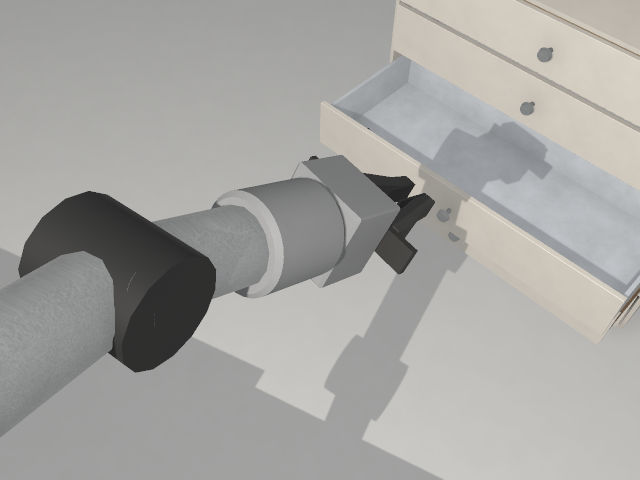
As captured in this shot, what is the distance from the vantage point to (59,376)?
0.766ft

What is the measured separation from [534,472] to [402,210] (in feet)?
3.728

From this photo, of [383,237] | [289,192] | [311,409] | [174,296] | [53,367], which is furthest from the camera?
[311,409]

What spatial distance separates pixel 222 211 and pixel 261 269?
0.034 metres

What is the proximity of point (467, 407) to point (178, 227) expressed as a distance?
1275 mm

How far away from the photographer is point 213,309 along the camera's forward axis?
160.4 centimetres

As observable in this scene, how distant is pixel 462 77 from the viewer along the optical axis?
57.56 inches

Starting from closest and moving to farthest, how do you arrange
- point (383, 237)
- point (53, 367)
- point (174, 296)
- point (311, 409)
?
point (53, 367) < point (174, 296) < point (383, 237) < point (311, 409)

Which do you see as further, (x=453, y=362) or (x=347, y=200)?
(x=453, y=362)

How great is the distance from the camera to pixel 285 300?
5.319 feet

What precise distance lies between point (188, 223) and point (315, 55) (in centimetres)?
198.6

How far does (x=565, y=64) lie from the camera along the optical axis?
125.8cm

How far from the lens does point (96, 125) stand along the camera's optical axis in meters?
1.988

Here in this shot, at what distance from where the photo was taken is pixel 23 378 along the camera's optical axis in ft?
0.716

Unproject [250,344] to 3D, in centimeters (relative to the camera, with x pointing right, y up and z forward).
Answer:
(-16.0, -24.1, 154.8)

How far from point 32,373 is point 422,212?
10.99 inches

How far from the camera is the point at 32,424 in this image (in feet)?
4.681

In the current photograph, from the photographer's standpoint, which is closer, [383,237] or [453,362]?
[383,237]

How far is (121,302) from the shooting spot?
0.840ft

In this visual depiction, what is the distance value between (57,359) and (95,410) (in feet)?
4.326

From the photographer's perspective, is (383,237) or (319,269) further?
(383,237)

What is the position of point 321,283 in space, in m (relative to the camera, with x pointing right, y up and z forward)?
(0.001, -0.025, 0.386)

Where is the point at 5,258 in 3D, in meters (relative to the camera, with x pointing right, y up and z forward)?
(-0.792, -0.047, 1.691)
